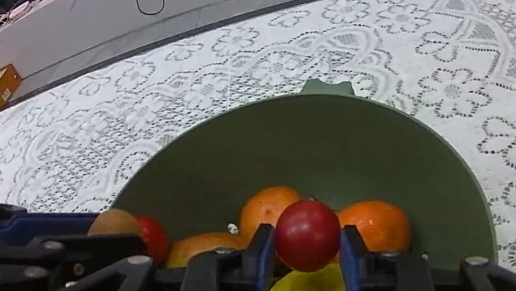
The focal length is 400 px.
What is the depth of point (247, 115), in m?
0.239
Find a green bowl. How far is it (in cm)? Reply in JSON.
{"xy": [339, 147], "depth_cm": 24.1}
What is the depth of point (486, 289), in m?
0.075
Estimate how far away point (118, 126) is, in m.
0.408
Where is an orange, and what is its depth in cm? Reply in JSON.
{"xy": [266, 205], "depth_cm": 23.6}
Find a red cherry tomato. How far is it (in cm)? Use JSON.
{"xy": [307, 236], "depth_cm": 14.2}
